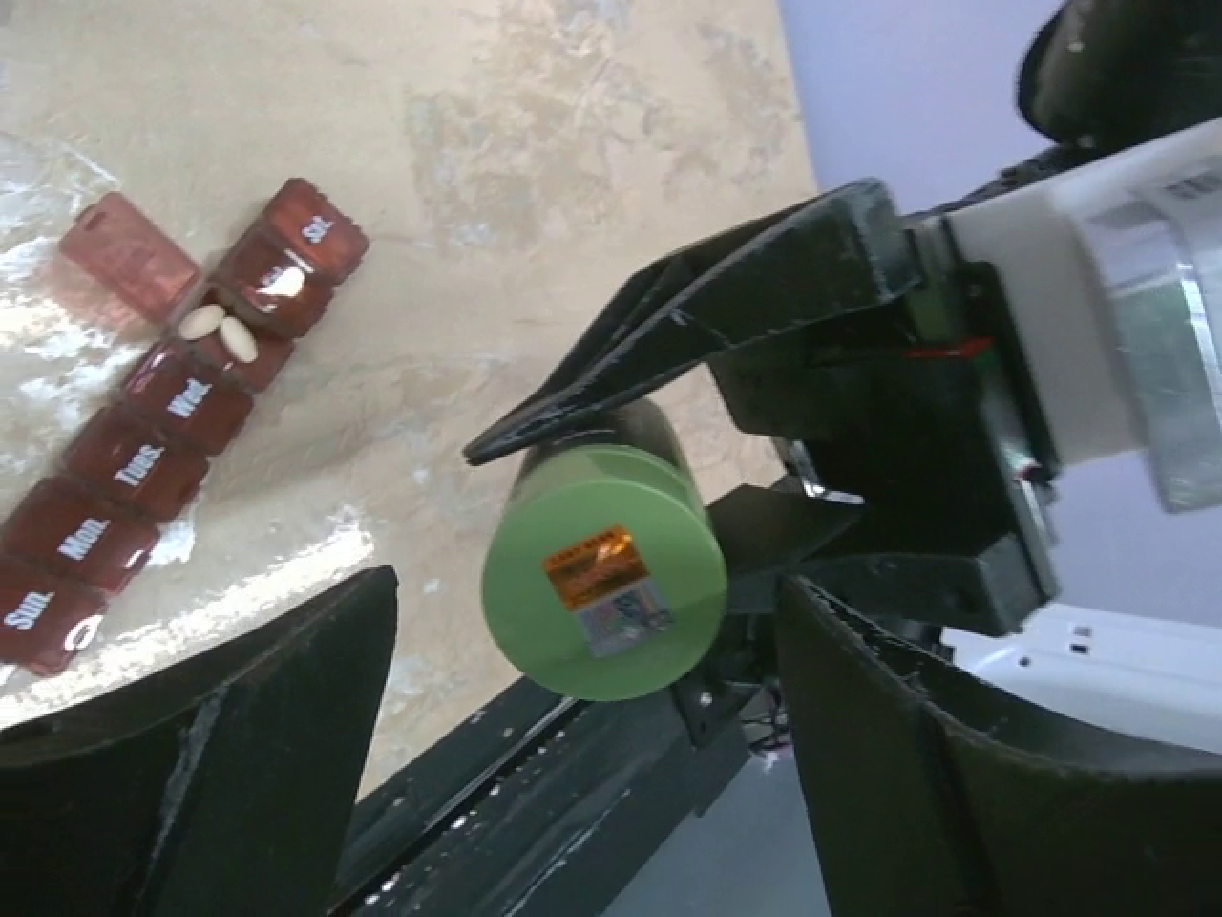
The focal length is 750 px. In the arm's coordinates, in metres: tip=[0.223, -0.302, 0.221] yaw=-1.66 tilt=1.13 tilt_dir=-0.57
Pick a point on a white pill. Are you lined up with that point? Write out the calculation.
White pill: pixel (235, 335)
Where the gripper would land, going straight down: (582, 587)
Error right in the image ≈ -0.007 m
Error up in the image ≈ 0.087 m
Image right, in the arm's axes = (cos(yaw), sin(yaw)) = (cos(-1.66), sin(-1.66)) = (-0.089, -0.996)
Image up, in the arm's axes = (-sin(yaw), cos(yaw)) = (0.996, -0.089)
Move = error right × image right + error up × image up = -0.007 × (-0.089, -0.996) + 0.087 × (0.996, -0.089) = (0.087, -0.001) m
New position = tip + move = (0.223, -0.302) + (0.087, -0.001) = (0.310, -0.303) m
Length of the move = √(0.087² + (-0.001)²) = 0.087 m
Lined up (within 0.02 m)? 0.087 ≥ 0.02, so no
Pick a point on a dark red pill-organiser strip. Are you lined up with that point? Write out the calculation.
Dark red pill-organiser strip: pixel (83, 533)
Where the gripper would land, going straight down: (582, 587)
Error right in the image ≈ -0.053 m
Error up in the image ≈ 0.009 m
Image right, in the arm's axes = (cos(yaw), sin(yaw)) = (cos(-1.66), sin(-1.66)) = (-0.089, -0.996)
Image up, in the arm's axes = (-sin(yaw), cos(yaw)) = (0.996, -0.089)
Move = error right × image right + error up × image up = -0.053 × (-0.089, -0.996) + 0.009 × (0.996, -0.089) = (0.014, 0.052) m
New position = tip + move = (0.223, -0.302) + (0.014, 0.052) = (0.237, -0.250) m
Length of the move = √(0.014² + 0.052²) = 0.054 m
Lined up (within 0.02 m)? 0.054 ≥ 0.02, so no
